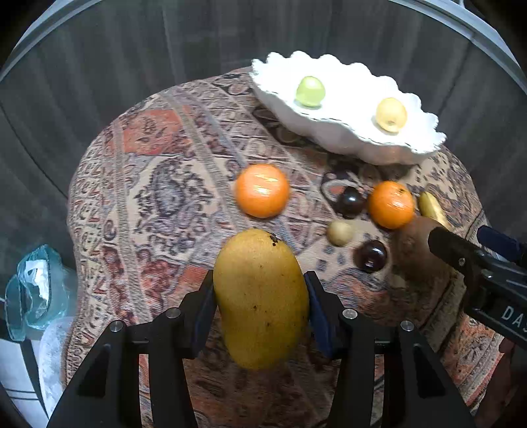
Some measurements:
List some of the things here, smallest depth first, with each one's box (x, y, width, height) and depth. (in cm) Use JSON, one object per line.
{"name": "pale yellow round fruit", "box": [213, 229, 96, 141], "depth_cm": 8.8}
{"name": "brown round fruit", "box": [391, 216, 60, 66], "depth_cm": 12.9}
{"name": "white scalloped bowl", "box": [250, 51, 196, 114], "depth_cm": 14.0}
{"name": "orange tangerine", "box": [235, 164, 55, 54], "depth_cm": 15.0}
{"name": "orange tangerine", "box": [368, 181, 46, 48], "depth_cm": 15.1}
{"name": "small beige round fruit", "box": [326, 220, 28, 26], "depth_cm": 15.2}
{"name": "small yellow banana", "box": [418, 192, 33, 38], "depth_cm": 16.6}
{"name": "small beige round fruit", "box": [375, 97, 32, 36], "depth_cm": 21.1}
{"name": "green grape", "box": [296, 76, 29, 31], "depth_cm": 22.8}

